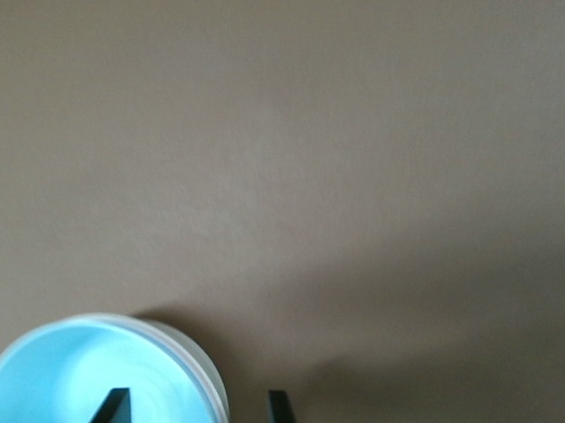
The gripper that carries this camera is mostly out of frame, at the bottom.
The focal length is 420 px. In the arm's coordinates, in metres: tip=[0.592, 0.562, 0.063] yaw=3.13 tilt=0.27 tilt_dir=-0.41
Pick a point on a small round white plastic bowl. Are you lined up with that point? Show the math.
Small round white plastic bowl: at (49, 382)
Where the gripper would land: (215, 393)
Offset right in the image ≈ -0.094 m
Offset up in the image ≈ -0.005 m (measured in the arm's xy plane; from this camera angle, the point appears above the landing spot)
Image right, in the arm's axes = (cos(yaw), sin(yaw)) = (cos(3.13), sin(3.13)) = (-1.000, 0.012)
Image up, in the arm's axes = (-sin(yaw), cos(yaw)) = (-0.012, -1.000)
Move = offset right × image right + offset up × image up = -0.094 × (-1.000, 0.012) + (-0.005) × (-0.012, -1.000) = (0.094, 0.004) m
New position = tip + move = (0.592, 0.562) + (0.094, 0.004) = (0.686, 0.566) m
Distance to move = √(0.094² + 0.004²) = 0.094 m
Lined up (within 0.02 m)? 0.094 ≥ 0.02, so no
